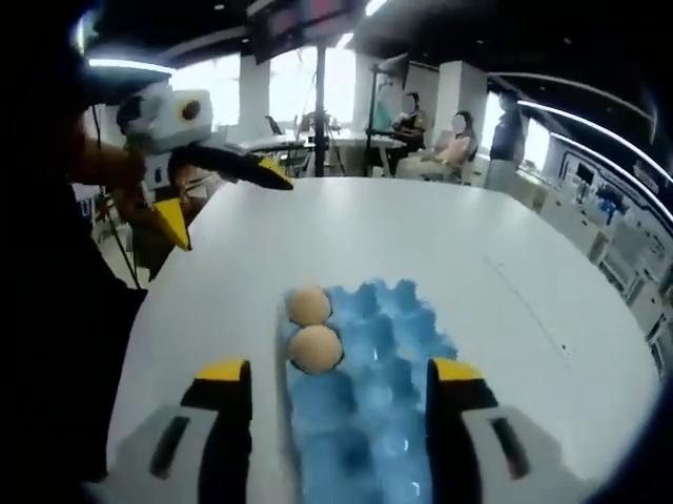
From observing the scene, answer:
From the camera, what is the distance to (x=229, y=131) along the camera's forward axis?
3.362 metres

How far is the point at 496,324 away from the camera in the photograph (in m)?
0.225

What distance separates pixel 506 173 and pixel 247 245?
215.0 cm

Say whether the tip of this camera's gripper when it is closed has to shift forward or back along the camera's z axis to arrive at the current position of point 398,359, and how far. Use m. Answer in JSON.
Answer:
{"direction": "forward", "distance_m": 0.032}

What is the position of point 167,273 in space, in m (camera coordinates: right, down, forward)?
(-0.277, 0.024, 0.277)

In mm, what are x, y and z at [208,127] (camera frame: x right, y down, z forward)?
(-146, -147, 182)

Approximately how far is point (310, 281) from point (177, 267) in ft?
0.753

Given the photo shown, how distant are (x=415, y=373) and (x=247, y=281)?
230 mm

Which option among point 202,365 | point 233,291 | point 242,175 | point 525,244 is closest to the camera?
point 202,365

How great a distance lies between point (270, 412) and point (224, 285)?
18.1cm

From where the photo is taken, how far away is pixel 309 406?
0.432 feet

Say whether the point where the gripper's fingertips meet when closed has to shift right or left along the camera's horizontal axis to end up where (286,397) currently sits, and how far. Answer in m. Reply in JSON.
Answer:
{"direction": "left", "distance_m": 0.057}

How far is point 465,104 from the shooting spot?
2763 millimetres

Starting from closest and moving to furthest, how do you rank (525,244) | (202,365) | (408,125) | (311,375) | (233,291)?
(311,375) → (202,365) → (233,291) → (525,244) → (408,125)

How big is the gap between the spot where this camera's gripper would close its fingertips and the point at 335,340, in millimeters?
35

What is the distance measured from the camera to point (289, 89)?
10.057 feet

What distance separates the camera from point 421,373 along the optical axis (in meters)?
0.153

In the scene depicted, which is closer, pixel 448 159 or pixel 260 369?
pixel 260 369

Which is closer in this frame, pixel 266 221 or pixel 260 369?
pixel 260 369

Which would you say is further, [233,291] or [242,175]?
[233,291]

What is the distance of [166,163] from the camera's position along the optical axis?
150 mm

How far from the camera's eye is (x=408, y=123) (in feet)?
7.088

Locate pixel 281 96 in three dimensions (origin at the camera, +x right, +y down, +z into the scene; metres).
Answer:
(-1.063, -2.978, 3.131)

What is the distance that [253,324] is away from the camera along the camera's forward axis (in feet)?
0.725

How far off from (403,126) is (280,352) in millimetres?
2641

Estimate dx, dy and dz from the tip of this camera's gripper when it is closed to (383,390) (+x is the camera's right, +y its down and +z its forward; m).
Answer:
(0.023, 0.048, 0.021)

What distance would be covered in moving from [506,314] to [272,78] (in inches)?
178.48
